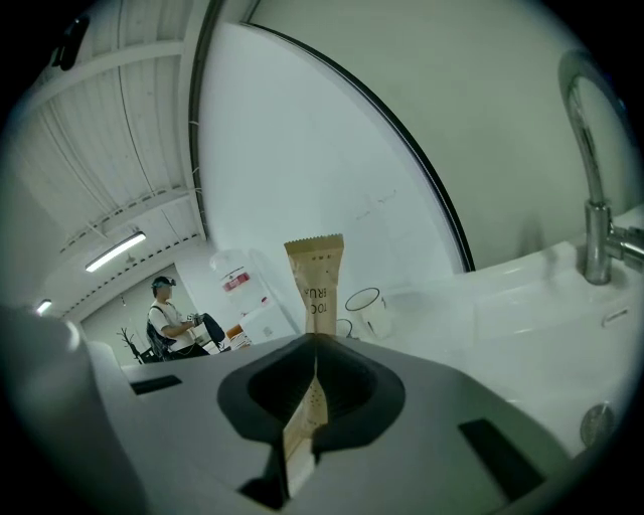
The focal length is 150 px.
How far away does the spot at pixel (412, 221) sit from the point where this was shot, in millimeters? A rough figure will do.
255 mm
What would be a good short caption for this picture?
Gripper with a paper packet by a sink
I'm checking: the spot at pixel (339, 212) further than 550 mm from the camera? Return a boolean.
False
Estimate depth: the spot at pixel (225, 319). [millimeters] A rough figure will do.
3022 mm
How far is the wrapped toothbrush at (316, 277) from me, looking through this camera, in millimeters? A rough figure will do.
114 mm
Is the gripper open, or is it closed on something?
Closed on something
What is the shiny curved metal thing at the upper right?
A faucet
